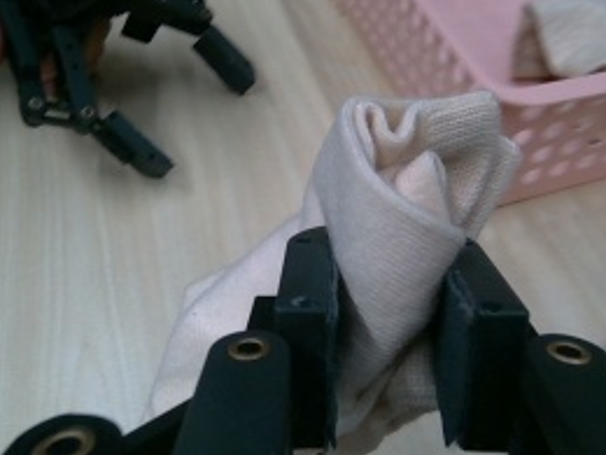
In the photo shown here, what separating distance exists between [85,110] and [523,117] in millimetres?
205

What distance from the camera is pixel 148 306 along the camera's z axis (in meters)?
0.241

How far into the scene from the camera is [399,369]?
9.2 cm

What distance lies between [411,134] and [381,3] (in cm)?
22.9

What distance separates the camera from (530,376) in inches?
2.53

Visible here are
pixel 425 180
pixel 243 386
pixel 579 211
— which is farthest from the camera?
pixel 579 211

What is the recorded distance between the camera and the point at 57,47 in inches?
9.98

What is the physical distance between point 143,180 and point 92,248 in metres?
0.048

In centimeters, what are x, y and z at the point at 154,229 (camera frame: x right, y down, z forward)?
(-7.6, 0.1, 26.7)

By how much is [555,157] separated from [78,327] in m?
0.234

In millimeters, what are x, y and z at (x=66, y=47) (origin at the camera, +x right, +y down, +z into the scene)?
(-117, -89, 256)

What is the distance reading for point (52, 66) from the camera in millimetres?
257

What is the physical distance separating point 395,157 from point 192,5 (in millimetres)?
249

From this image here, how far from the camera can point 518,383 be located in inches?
2.73

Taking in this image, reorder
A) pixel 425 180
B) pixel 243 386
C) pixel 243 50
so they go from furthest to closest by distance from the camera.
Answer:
pixel 243 50, pixel 425 180, pixel 243 386

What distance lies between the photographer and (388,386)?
9.3 cm

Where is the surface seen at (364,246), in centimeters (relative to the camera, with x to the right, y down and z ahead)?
(1.0, 0.3, 8.3)

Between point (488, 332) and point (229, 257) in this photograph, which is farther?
point (229, 257)

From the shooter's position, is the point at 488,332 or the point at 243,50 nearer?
the point at 488,332

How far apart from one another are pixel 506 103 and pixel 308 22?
222mm

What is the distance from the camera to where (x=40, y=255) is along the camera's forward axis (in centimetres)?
26.5

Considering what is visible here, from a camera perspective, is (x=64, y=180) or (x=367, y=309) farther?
(x=64, y=180)

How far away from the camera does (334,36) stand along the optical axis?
0.355m
